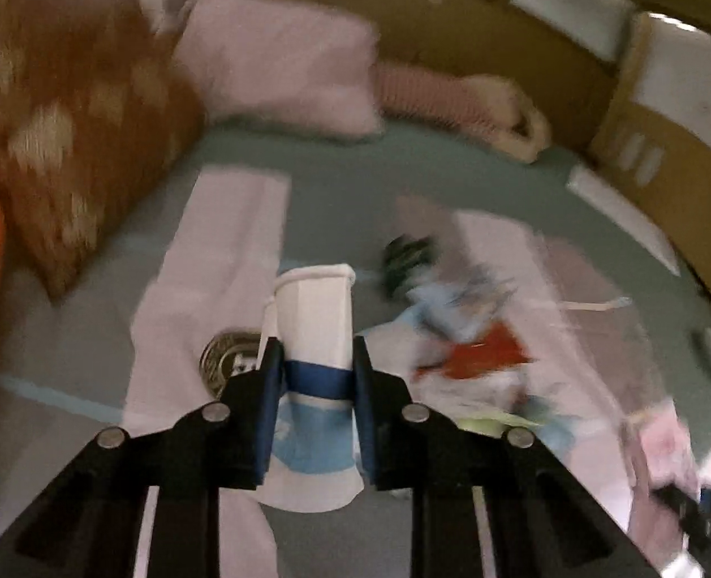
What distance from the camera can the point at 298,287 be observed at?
11.0 centimetres

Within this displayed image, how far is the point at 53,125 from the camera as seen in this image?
0.210m

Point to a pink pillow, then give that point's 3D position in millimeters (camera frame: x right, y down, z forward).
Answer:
(283,67), at (-135, -447, 593)

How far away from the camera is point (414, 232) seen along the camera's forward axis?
47.6 cm

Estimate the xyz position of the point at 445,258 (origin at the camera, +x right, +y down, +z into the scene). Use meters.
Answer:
(0.120, -0.039, 0.452)

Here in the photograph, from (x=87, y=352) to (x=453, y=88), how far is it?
1.041 m

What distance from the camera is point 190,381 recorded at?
0.246 meters

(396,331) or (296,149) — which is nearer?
(396,331)

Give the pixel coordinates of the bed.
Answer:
[442,163]

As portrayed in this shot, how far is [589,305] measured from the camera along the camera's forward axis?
0.472m

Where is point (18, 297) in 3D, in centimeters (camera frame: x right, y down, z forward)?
(-33.3, 1.8, 22.6)

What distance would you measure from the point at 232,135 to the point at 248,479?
62.1 centimetres

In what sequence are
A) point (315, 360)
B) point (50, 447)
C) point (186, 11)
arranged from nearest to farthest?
point (315, 360)
point (50, 447)
point (186, 11)

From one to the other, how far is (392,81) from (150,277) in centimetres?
79.1

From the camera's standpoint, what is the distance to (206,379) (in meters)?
0.253

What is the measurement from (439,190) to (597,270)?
34.6 cm

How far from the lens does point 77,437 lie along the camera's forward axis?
18.0cm

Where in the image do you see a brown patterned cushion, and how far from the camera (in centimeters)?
(34, 124), 19.4 centimeters

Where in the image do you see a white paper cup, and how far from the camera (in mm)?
(314, 350), 107 mm

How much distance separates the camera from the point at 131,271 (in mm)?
299

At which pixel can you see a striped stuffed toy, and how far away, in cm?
[453, 101], 85.8 cm

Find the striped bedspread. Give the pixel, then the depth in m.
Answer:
[227, 237], 0.372 m

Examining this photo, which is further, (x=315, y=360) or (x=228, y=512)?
(x=228, y=512)
